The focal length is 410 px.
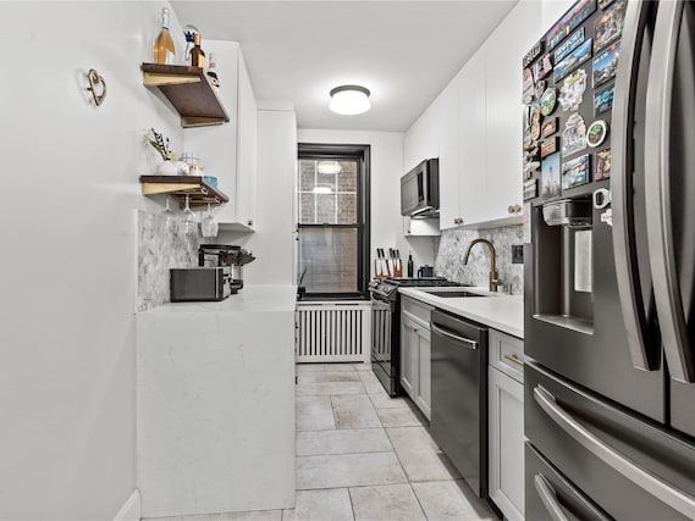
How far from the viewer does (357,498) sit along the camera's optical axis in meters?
1.92

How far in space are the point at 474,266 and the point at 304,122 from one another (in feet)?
7.37

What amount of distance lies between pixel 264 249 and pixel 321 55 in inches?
66.7

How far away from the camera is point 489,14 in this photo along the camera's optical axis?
2.28 meters

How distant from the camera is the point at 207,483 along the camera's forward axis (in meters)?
1.79

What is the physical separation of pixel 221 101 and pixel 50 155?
4.56ft

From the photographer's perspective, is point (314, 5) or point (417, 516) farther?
point (314, 5)

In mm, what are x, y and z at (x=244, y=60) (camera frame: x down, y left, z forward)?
(-1394, 713, 2871)

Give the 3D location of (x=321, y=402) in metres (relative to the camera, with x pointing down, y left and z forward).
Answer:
(1.09, 0.20, 3.19)

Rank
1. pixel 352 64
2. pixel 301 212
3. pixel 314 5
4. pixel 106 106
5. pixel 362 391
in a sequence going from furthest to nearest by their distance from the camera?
1. pixel 301 212
2. pixel 362 391
3. pixel 352 64
4. pixel 314 5
5. pixel 106 106

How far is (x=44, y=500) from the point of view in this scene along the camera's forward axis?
1.15 m

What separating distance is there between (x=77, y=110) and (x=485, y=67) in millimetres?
2182

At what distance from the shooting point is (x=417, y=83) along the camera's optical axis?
3.22 m

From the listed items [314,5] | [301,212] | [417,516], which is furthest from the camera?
[301,212]

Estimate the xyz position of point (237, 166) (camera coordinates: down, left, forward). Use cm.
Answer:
(-59, 69, 260)

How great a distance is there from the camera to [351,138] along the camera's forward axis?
4488 millimetres

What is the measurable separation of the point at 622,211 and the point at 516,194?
1488 mm

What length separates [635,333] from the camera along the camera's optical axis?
0.73 m

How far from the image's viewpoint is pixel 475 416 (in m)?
1.80

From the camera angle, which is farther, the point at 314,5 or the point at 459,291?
the point at 459,291

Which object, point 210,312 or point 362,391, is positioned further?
point 362,391

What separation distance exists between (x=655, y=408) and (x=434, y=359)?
1.66 metres

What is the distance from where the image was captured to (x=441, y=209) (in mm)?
3264
